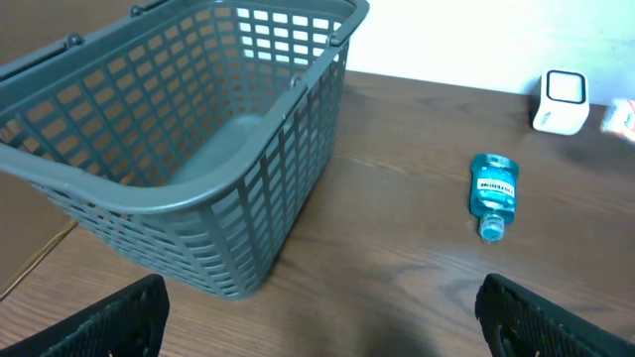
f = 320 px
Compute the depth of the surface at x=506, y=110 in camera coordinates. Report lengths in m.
0.722
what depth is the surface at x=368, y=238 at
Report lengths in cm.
50.2
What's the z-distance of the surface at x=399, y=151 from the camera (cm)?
63.9
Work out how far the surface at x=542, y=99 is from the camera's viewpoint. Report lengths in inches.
25.5
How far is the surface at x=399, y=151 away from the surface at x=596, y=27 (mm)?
467
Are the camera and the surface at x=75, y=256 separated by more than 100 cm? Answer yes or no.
No.
